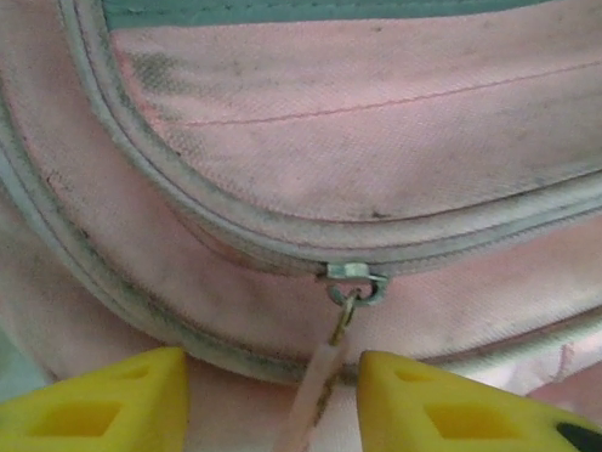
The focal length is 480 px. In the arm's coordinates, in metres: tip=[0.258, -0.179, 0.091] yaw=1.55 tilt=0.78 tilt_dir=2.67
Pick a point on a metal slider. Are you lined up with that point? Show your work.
Metal slider: pixel (357, 275)
Spot straight below the gripper: (267, 372)
Error right in the picture ~ 0.010 m
Error up in the picture ~ 0.018 m
Picture right, in the arm's axes = (cos(yaw), sin(yaw)) = (cos(1.55), sin(1.55)) = (0.021, 1.000)
Picture up, in the arm's axes = (-sin(yaw), cos(yaw)) = (-1.000, 0.021)
Move = error right * picture right + error up * picture up = 0.010 * (0.021, 1.000) + 0.018 * (-1.000, 0.021) = (-0.018, 0.010) m
Target = tip + move = (0.258, -0.179) + (-0.018, 0.010) = (0.240, -0.169) m
Distance to move = sqrt((-0.018)**2 + 0.010**2) = 0.021 m
Lined up (within 0.02 m)? 0.021 >= 0.02, so no
